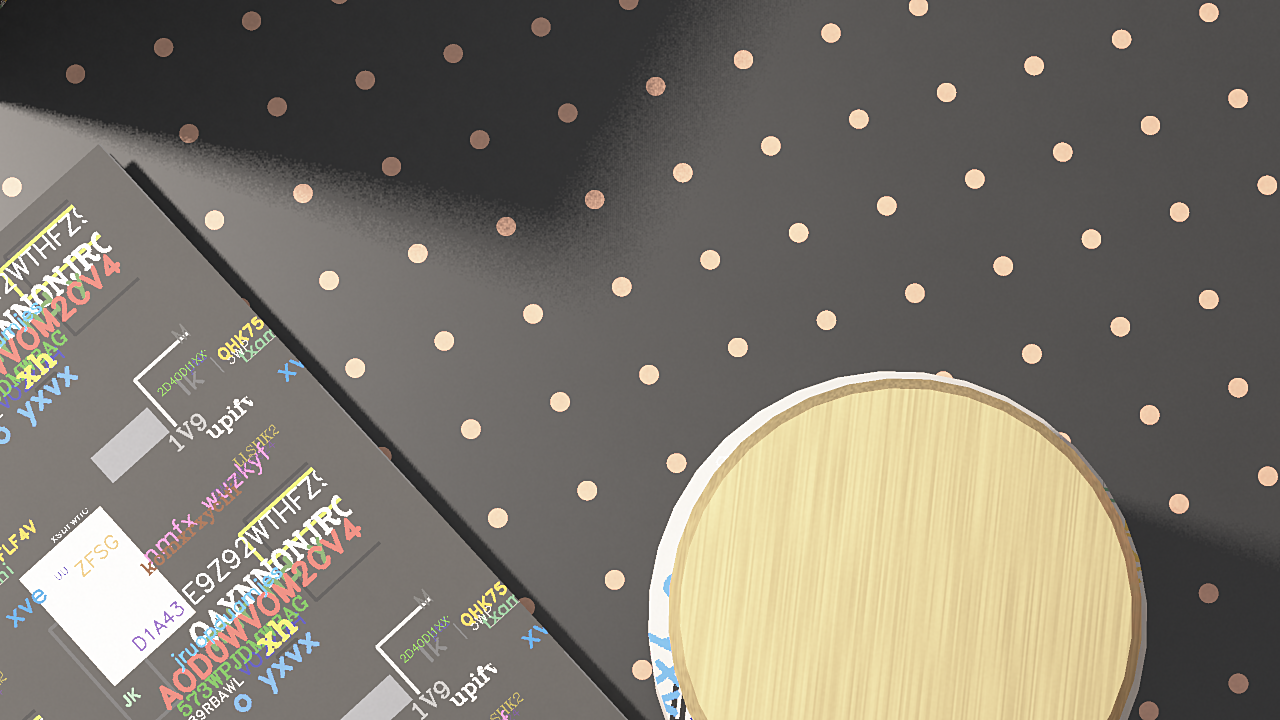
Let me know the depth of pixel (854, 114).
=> About 692 mm.
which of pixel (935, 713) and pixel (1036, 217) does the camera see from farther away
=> It's pixel (1036, 217).
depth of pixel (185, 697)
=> I'd say 666 mm.
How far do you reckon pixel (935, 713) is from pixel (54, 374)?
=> Close to 218 mm.
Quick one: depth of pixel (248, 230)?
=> Maybe 689 mm.
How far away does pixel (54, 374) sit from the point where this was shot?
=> Its depth is about 675 mm.
